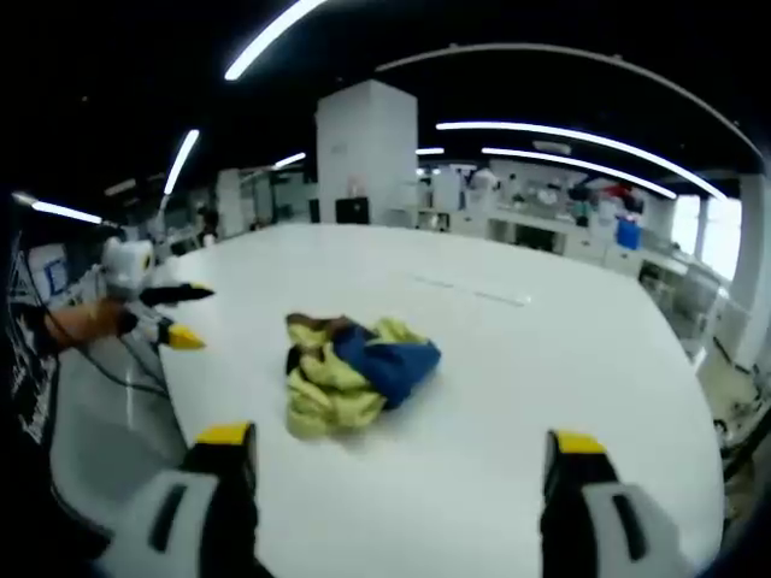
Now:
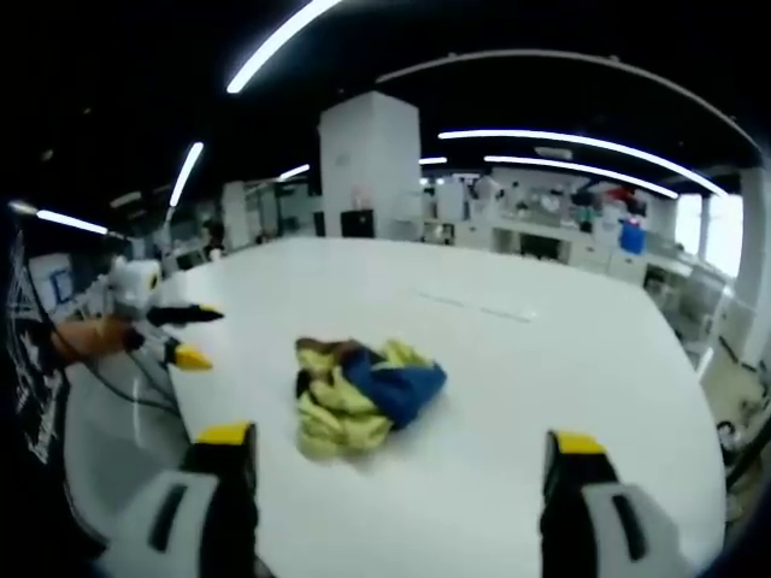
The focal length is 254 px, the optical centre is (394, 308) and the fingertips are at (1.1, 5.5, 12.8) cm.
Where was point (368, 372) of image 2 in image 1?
[361, 347]
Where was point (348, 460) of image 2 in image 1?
[338, 439]
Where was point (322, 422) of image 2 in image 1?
[311, 398]
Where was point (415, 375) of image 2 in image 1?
[408, 351]
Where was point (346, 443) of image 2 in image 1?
[336, 421]
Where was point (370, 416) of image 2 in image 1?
[361, 392]
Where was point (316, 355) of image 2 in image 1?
[307, 331]
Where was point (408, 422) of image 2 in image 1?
[402, 400]
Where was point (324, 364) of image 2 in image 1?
[316, 340]
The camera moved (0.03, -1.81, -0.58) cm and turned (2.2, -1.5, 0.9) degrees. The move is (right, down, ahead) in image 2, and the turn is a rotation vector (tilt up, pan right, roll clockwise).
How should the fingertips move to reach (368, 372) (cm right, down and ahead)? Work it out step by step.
Same point in image 1: (361, 347)
Lens distortion: small
Corrected for the turn = (361, 347) rotated by (-2.2, 1.5, -0.9) degrees = (368, 357)
Disparity in y = 357 - 372 = -15 px
Pixels from centre = 357 - 308 = 49 px
Depth = (focal length · move down - pixels from centre · move ahead) / disparity = (254 · (-1.81) - 49 · (-0.58)) / (-15) = (-459.74 - (-28.42)) / (-15) = -431.32 / (-15) = 28.8 cm
Right of the camera ≈ -3.0 cm
Down from the camera ≈ 7.4 cm
From the fingertips = (right, down, depth) - fingertips = (-3.0, 7.4, 28.8) - (1.1, 5.5, 12.8) = (-4.1, 1.9, 16.0) cm
Is that point where the fingertips would close? no
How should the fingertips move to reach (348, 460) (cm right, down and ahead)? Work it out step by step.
Same point in image 1: (338, 439)
Lens distortion: too large to triangulate
Depth by eye ≈ 22.9 cm
Right of the camera ≈ -4.9 cm
Down from the camera ≈ 16.0 cm
From the fingertips = (right, down, depth) - fingertips = (-4.9, 16.0, 22.9) - (1.1, 5.5, 12.8) = (-6.0, 10.5, 10.1) cm
Is that point where the fingertips would close? no
